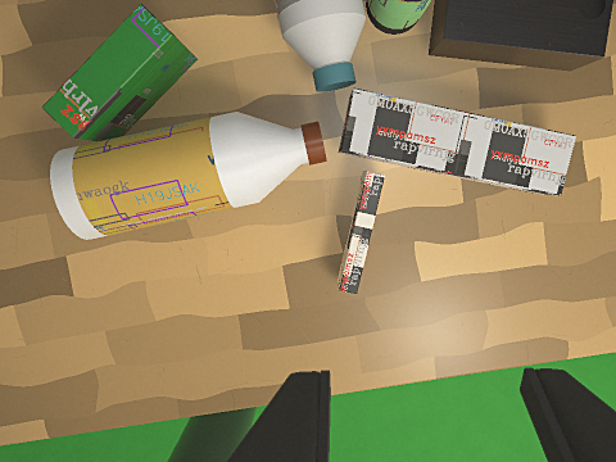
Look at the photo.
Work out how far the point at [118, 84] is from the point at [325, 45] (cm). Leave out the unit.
14
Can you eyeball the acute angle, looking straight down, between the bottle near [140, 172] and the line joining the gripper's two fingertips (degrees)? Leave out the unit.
11
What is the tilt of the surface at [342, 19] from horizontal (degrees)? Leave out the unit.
40
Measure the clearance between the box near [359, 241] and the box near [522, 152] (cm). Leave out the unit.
1
